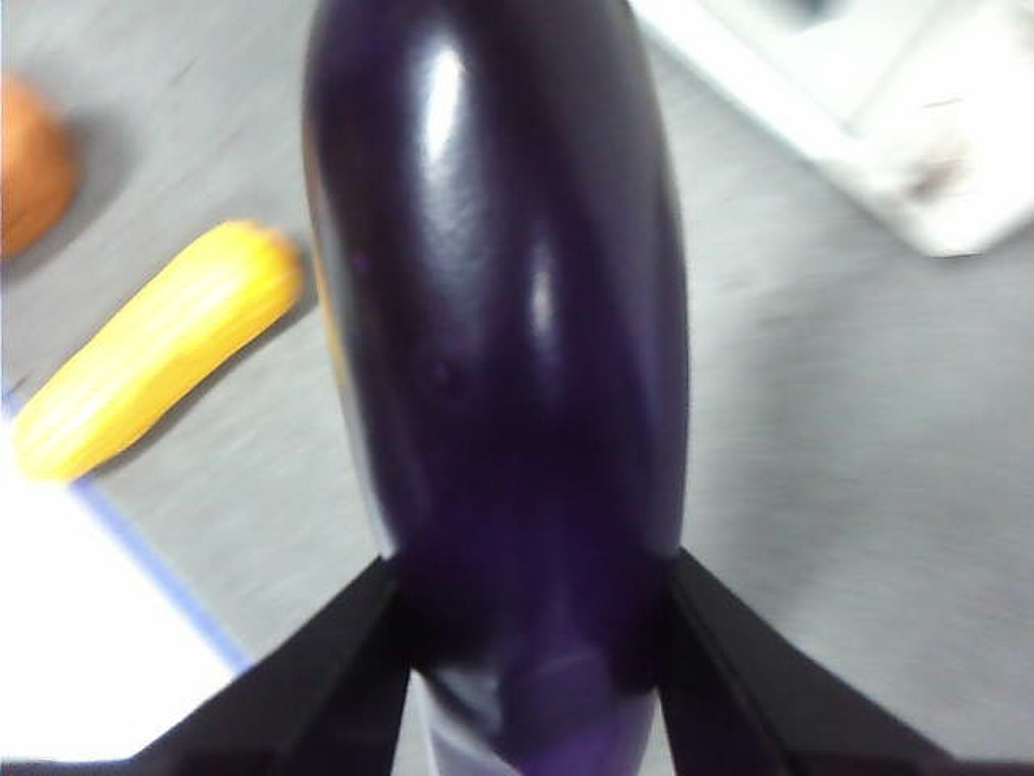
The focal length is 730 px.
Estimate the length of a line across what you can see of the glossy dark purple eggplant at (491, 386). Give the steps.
Real size ≈ 4.1 cm
Edge pixels: (343, 398), (686, 371)
Size in the image = sqrt((686 - 343)^2 + (398 - 371)^2) = 344 px
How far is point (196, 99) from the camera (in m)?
0.35
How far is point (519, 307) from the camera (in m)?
0.07
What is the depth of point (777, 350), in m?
0.32
